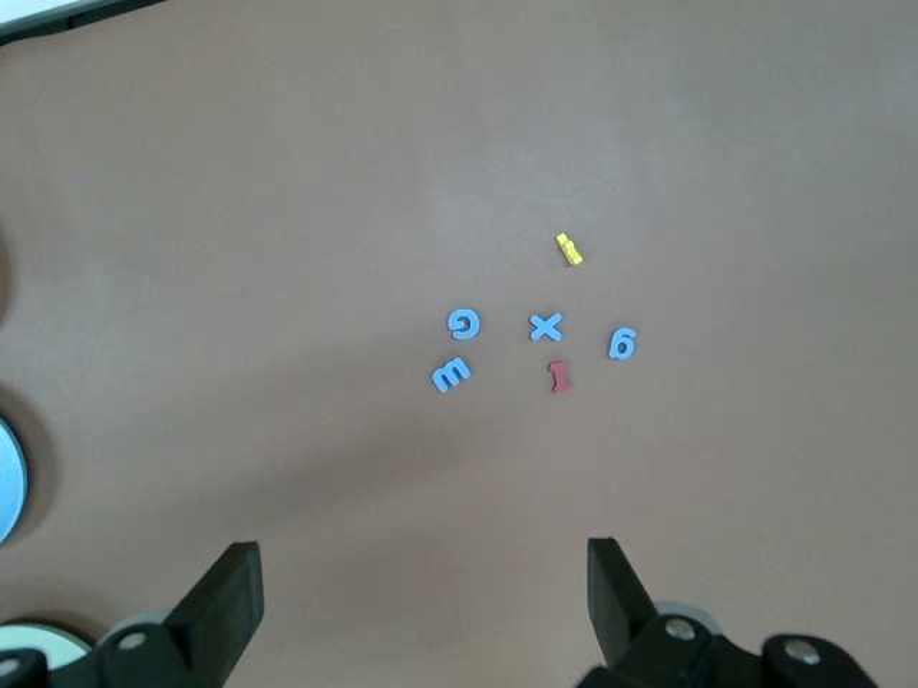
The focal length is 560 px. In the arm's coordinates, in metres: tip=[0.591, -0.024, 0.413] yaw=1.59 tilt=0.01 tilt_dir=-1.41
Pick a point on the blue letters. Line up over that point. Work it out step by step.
Blue letters: at (545, 327)
Where the gripper would land: (452, 357)
Gap right in the picture: about 0.096 m
Gap up in the picture: about 0.030 m
Picture right, in the arm's axes = (cos(yaw), sin(yaw)) = (cos(1.59), sin(1.59)) = (-0.019, 1.000)
Picture up, in the arm's axes = (-sin(yaw), cos(yaw)) = (-1.000, -0.019)
Move = gap right * picture right + gap up * picture up = 0.096 * (-0.019, 1.000) + 0.030 * (-1.000, -0.019) = (-0.032, 0.095) m
New position = tip + move = (0.591, -0.024) + (-0.032, 0.095) = (0.559, 0.071) m
Length of the move = sqrt((-0.032)^2 + 0.095^2) = 0.100 m
Lined up already (within 0.02 m)? 0.100 >= 0.02, so no
